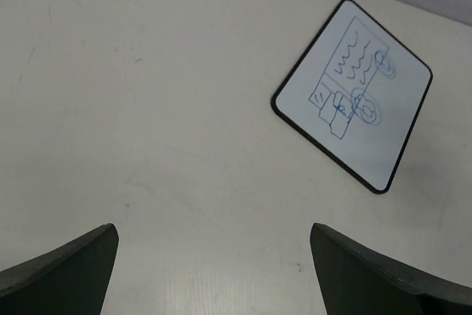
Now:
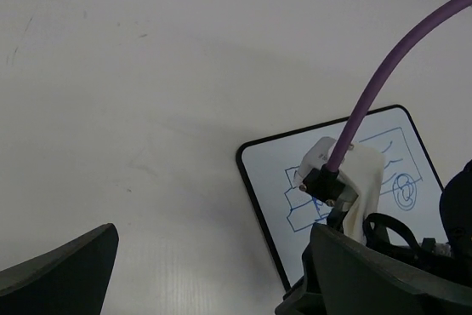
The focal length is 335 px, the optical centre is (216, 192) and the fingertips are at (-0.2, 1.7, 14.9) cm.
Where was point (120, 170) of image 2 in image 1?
[119, 186]
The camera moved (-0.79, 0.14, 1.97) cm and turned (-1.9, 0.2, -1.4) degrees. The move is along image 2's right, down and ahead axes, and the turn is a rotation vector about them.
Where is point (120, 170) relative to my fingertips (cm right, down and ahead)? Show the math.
Match in image 1: (119, 186)
Lens distortion: small
With the camera's turn undone = (119, 186) rotated by (1.9, -0.2, 1.4) degrees = (118, 172)
Disparity in x = 118 - 120 = -2 px, too small to triangulate
Depth by eye ~ 33.1 cm
Right of the camera = (x - centre x) * depth / focal length = (120 - 216) * 33.1 / 335 = -9.5 cm
Down from the camera = (y - centre y) * depth / focal length = (170 - 192) * 33.1 / 335 = -2.2 cm
Offset = (right, down, depth) - fingertips = (-9.5, -2.2, 33.1) - (-0.2, 1.7, 14.9) = (-9.3, -3.9, 18.2) cm
Between the fingers? no
